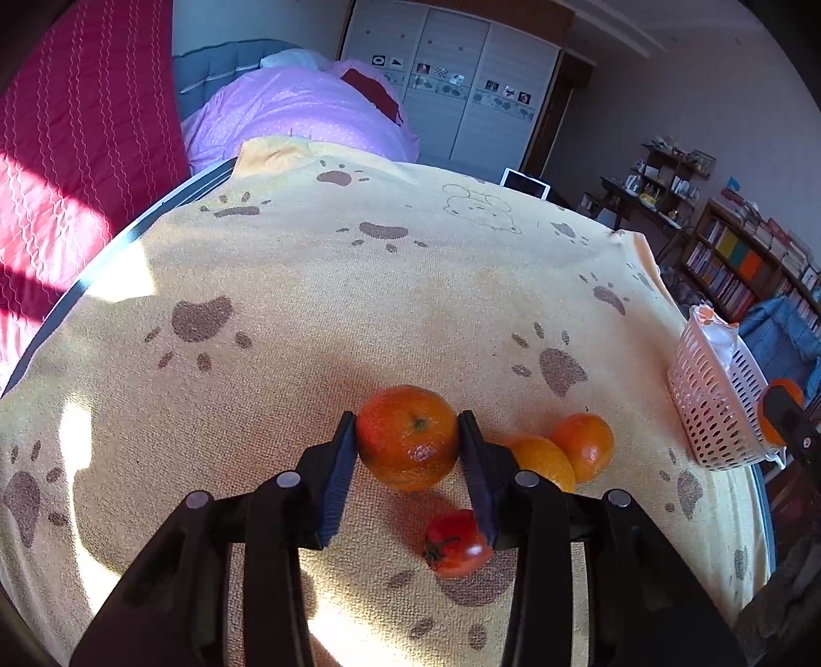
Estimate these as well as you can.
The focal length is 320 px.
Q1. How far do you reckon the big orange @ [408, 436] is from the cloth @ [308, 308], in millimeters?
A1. 117 mm

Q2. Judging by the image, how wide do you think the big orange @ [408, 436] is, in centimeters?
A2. 3.5 cm

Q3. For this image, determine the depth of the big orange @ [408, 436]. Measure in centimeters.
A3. 9.9 cm

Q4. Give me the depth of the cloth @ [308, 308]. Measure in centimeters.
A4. 18.6 cm

